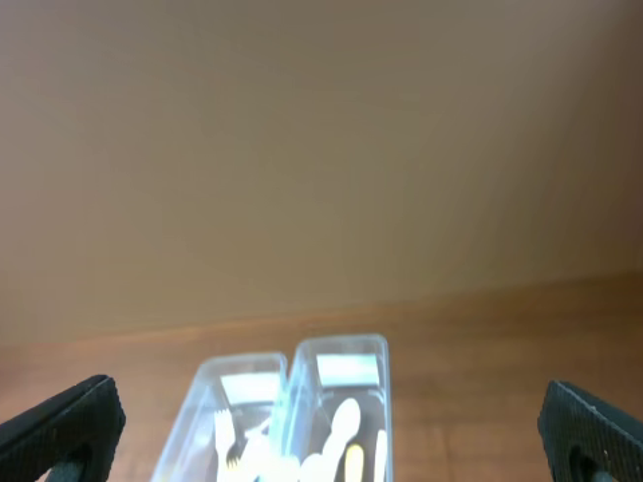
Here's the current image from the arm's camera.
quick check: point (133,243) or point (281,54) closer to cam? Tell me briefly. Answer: Between point (133,243) and point (281,54), the one more in the foreground is point (281,54).
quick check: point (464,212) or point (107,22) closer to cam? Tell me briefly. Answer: Between point (464,212) and point (107,22), the one more in the foreground is point (107,22).
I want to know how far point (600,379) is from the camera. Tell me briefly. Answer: Point (600,379) appears at a camera distance of 0.611 m.
